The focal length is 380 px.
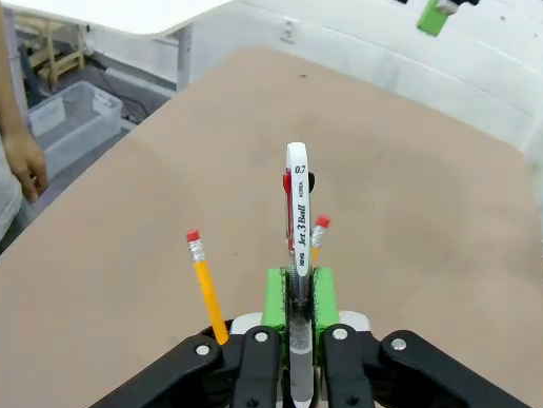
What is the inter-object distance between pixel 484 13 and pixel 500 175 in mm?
1048

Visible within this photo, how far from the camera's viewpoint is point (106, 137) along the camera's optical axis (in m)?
1.790

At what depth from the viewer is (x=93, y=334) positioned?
29.0 cm

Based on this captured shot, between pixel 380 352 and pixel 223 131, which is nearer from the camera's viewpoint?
pixel 380 352

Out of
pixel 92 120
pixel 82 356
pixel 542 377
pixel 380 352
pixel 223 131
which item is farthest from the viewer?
pixel 92 120

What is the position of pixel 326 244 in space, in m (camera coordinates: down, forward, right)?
(0.042, 0.399, 0.058)

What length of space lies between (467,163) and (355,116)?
0.197 meters

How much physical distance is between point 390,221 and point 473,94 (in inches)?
51.14

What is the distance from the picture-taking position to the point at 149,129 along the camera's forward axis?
482mm

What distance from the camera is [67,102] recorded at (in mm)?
1838

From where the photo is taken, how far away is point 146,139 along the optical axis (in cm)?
46.7

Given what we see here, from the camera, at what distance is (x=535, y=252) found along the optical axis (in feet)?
1.433

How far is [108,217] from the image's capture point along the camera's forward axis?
0.376 metres

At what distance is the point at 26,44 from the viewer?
2181 millimetres

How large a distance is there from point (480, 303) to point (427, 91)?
1.345m

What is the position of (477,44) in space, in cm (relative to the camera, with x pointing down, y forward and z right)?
(-63.3, 128.1, 82.1)

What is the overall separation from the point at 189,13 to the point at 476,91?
1.216 metres

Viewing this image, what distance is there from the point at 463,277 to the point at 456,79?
130.4 cm

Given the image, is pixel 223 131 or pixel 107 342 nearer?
pixel 107 342

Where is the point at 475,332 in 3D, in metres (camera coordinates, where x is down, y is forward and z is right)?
(0.136, 0.345, 0.211)

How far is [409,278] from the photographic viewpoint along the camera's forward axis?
382mm

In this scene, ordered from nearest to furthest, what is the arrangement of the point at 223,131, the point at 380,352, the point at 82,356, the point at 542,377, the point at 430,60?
the point at 380,352, the point at 82,356, the point at 542,377, the point at 223,131, the point at 430,60

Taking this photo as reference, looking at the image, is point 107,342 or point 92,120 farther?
point 92,120
